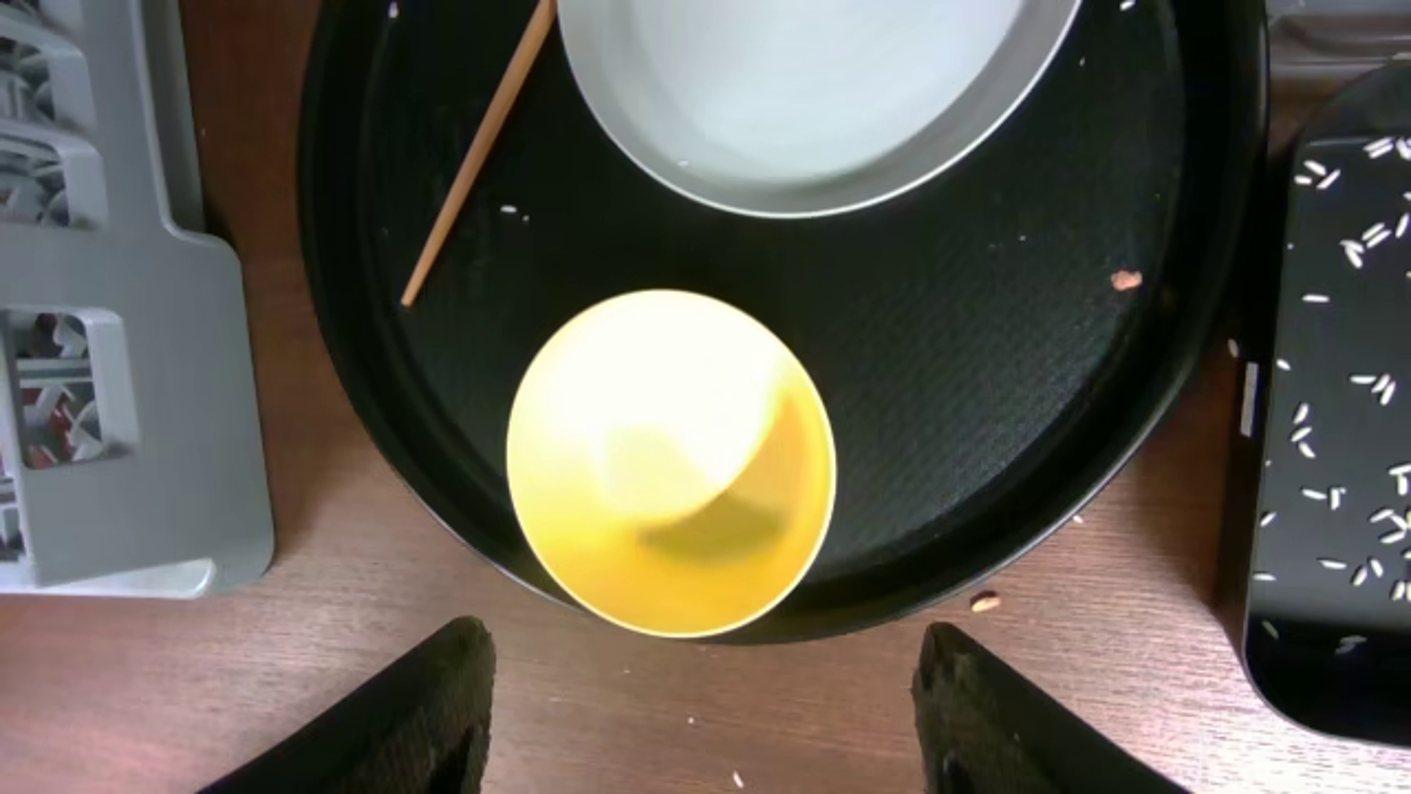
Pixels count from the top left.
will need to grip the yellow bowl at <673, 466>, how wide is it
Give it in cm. 12.0 centimetres
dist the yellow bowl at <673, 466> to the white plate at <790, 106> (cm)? 14.6 centimetres
